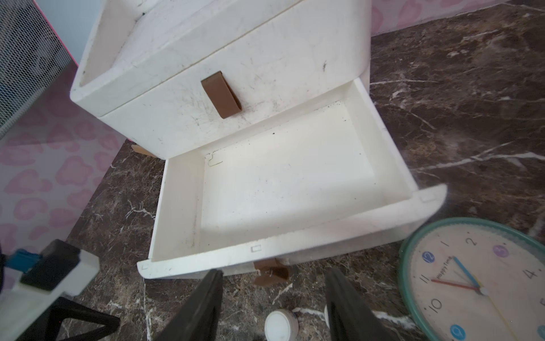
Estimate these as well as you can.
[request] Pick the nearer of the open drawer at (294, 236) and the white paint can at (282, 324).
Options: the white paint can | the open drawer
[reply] the open drawer
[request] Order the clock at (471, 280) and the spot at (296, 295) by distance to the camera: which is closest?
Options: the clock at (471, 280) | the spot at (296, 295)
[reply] the clock at (471, 280)
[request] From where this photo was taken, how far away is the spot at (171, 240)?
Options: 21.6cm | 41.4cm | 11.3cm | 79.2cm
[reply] 21.6cm
